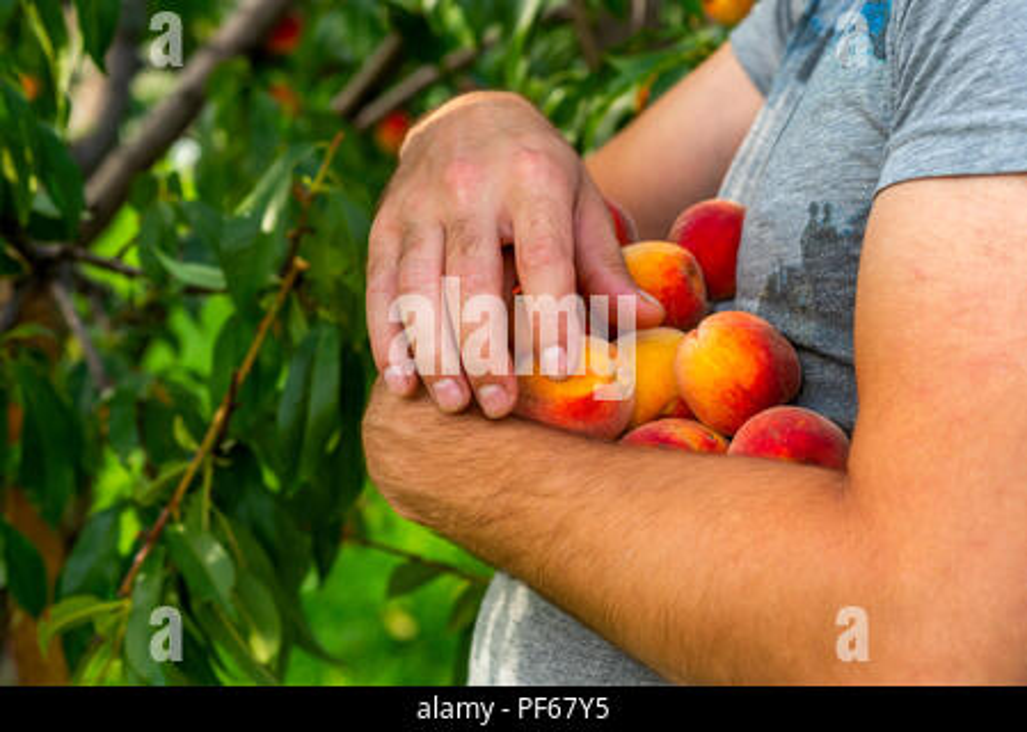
[INFO] distance camera to the tree branch at (236, 376): 117 cm.
[INFO] the ripe peach with red blush at (792, 438) depth (from camera): 85 cm.
[INFO] the tree branch at (236, 376) width across: 1 cm.
[INFO] the ripe peach with red blush at (792, 438) estimated length: 6 cm.
